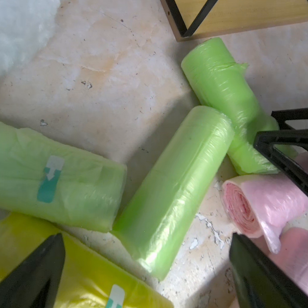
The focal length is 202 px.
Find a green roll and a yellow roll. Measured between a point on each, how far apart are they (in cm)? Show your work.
Green roll: at (221, 86), depth ≈ 19.7 cm
Yellow roll: at (90, 279), depth ≈ 12.7 cm
Difference in the image plane ≈ 16.7 cm
Depth difference = 19.7 - 12.7 = 7.0 cm
Total distance = √(difference in the image plane² + depth difference²) = √(16.7² + 7.0²) = 18.1 cm
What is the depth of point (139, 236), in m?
0.144
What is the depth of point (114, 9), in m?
0.239
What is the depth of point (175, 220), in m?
0.154
